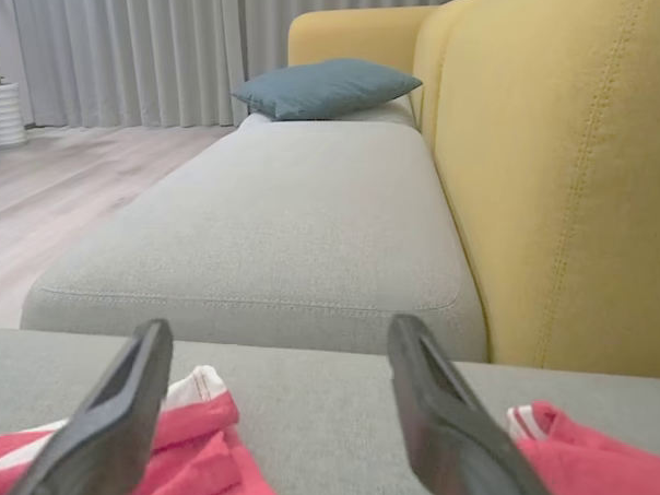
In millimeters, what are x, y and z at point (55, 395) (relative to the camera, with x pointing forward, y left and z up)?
(348, 190, -102)

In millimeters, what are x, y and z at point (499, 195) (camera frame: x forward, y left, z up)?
(642, -191, 58)

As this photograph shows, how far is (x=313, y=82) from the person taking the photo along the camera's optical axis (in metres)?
1.699

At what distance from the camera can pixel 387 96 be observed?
1.715 meters

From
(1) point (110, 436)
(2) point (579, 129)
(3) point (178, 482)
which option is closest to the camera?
(1) point (110, 436)

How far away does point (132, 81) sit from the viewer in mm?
3740

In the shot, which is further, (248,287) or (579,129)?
(248,287)

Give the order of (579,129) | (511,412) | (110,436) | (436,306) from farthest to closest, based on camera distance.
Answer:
(436,306)
(579,129)
(511,412)
(110,436)

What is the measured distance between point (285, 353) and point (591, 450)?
0.229 meters

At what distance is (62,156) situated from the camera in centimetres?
289.2

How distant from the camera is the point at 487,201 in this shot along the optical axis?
69.8 centimetres

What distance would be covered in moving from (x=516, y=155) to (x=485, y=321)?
0.608 feet

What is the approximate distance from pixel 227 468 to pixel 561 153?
0.380 metres

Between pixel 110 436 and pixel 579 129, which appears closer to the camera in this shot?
pixel 110 436

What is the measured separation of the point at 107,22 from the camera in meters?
3.603

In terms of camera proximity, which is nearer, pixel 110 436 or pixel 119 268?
pixel 110 436

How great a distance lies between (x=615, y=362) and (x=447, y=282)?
18.8 centimetres

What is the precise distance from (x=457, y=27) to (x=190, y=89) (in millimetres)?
2739

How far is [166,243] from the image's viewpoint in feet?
2.220

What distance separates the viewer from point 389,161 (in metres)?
1.081

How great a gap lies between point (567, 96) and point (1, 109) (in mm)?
3442

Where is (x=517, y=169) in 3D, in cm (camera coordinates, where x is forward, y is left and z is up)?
(57.5, -18.8, 7.7)

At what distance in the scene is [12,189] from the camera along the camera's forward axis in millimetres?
2283
